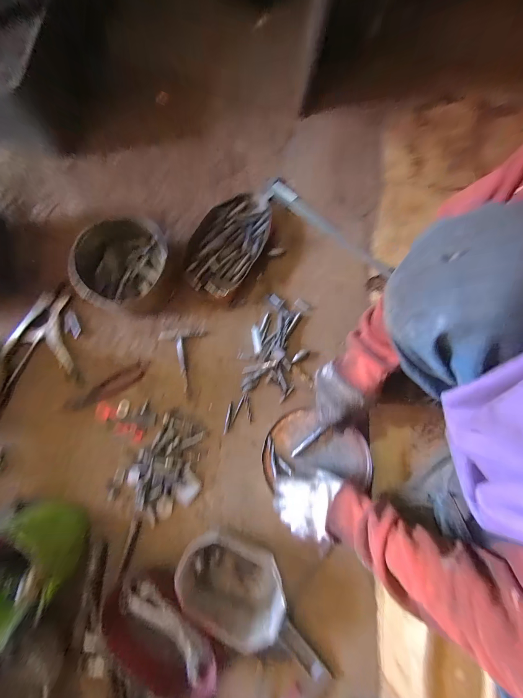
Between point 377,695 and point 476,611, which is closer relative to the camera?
point 476,611

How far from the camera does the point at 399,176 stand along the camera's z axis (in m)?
0.622

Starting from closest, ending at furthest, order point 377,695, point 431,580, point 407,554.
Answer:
point 431,580
point 407,554
point 377,695

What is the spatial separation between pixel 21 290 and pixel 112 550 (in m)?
0.579

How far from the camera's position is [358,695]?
425 mm

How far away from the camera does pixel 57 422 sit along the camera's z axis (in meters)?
0.532

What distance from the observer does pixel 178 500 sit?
505 mm

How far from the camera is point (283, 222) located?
60.5 cm

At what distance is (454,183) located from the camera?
2.073 feet

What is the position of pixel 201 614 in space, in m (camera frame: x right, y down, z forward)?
(-0.100, 0.439, 0.422)

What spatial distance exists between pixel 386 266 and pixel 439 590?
21.83 inches

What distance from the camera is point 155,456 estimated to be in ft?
1.671

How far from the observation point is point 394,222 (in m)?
0.606

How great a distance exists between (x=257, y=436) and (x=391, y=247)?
52.5cm

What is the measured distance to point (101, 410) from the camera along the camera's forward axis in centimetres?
53.2

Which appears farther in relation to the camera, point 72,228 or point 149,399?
point 72,228

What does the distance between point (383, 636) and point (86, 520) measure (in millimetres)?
553

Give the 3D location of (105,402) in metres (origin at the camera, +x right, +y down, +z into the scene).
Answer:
(-0.325, 0.111, 0.534)

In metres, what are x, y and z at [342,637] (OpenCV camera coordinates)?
(0.145, 0.512, 0.454)

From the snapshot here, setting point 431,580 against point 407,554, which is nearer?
point 431,580

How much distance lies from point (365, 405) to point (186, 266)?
461 millimetres

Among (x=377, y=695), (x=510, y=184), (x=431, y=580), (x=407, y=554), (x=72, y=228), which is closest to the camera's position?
(x=510, y=184)

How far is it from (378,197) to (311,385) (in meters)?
0.482
